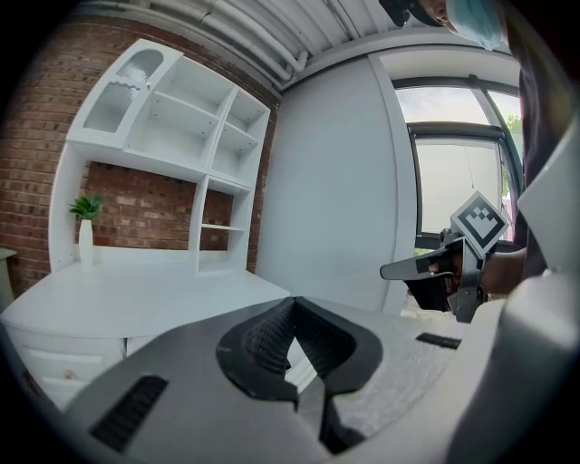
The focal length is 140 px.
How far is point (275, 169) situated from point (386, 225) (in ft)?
3.321

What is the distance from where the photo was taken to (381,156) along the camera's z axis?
2.154ft

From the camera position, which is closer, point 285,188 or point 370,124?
point 370,124

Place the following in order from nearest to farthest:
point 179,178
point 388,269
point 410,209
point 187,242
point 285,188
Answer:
point 388,269 → point 410,209 → point 179,178 → point 187,242 → point 285,188

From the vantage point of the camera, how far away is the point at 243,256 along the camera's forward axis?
0.808 metres

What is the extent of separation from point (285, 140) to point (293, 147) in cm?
16.3

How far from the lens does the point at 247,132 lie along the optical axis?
3.109 feet

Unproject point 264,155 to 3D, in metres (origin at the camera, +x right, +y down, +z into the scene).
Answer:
(-0.261, -0.735, 1.224)

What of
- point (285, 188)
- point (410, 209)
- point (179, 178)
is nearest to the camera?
point (410, 209)

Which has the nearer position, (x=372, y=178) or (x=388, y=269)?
(x=388, y=269)

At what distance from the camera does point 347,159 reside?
78.6cm

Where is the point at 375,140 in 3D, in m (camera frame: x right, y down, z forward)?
(0.518, -0.552, 0.673)

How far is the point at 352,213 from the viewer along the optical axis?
0.757 metres

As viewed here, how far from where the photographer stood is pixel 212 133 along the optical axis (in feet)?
2.035

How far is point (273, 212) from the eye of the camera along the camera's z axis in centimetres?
116.9

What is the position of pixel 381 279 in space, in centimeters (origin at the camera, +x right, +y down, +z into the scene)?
(47.9, 25.8, 62.4)

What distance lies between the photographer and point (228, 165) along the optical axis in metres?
0.908

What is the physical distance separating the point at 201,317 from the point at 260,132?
1.081m

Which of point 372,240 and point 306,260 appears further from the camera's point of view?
point 306,260

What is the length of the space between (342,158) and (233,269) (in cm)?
97.8

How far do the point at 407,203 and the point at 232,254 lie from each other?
42.29 inches

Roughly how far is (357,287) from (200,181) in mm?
1065

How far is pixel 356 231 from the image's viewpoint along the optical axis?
73.5cm
